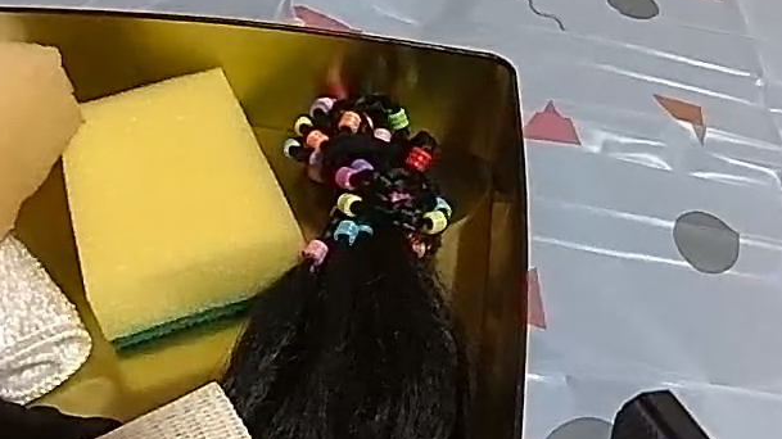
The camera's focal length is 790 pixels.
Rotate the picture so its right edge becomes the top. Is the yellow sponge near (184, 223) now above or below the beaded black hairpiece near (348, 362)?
below
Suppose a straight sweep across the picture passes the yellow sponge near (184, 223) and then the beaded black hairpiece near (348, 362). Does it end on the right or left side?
right
